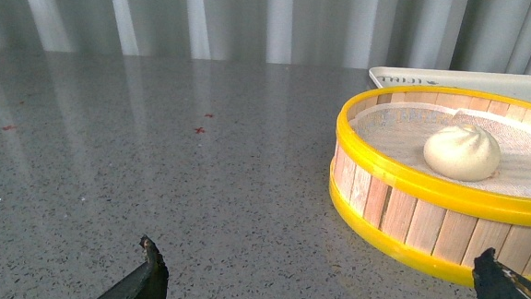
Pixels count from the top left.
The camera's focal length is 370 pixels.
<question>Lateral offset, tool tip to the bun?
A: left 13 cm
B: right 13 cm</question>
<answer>B</answer>
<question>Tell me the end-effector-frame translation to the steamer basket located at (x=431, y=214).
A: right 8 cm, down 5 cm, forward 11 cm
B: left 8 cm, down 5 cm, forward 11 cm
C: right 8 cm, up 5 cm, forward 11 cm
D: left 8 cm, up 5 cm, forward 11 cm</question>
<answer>A</answer>
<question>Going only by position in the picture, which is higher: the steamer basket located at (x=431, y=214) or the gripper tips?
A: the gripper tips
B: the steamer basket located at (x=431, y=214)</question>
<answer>B</answer>
